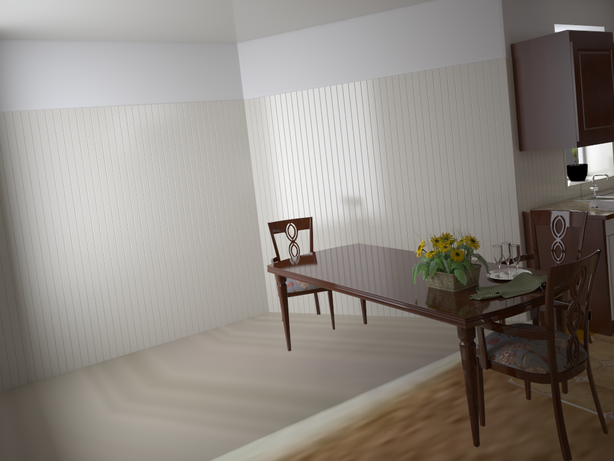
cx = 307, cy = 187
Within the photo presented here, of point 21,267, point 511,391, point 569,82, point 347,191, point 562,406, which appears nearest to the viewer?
point 562,406

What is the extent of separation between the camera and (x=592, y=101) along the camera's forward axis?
360 centimetres

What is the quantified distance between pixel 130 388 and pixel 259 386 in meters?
0.90

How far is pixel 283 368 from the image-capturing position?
11.8 feet

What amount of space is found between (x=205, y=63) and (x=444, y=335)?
2932 millimetres

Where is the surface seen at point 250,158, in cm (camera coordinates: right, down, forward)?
(-51, -27, 478)

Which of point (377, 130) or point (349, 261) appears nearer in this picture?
point (349, 261)

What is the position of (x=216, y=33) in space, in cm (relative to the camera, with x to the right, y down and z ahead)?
(-73, -124, 427)

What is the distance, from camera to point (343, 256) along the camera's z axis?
10.9 ft

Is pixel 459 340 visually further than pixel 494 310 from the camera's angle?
Yes

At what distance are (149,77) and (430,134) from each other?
230 centimetres

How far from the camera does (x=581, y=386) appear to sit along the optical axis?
9.49 feet

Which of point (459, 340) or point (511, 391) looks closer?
point (511, 391)

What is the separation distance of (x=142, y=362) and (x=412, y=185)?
2471 millimetres

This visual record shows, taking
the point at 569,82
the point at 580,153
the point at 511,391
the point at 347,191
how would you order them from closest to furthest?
the point at 511,391, the point at 569,82, the point at 347,191, the point at 580,153

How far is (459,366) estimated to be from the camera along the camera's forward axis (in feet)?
10.9

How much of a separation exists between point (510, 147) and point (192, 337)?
295 cm

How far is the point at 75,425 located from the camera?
311 centimetres

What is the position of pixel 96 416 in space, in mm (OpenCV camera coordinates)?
(-1271, 1375, 3197)

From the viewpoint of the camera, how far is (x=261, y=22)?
406cm

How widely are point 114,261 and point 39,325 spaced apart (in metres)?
0.67

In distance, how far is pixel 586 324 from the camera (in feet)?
6.90

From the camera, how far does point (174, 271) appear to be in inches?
174
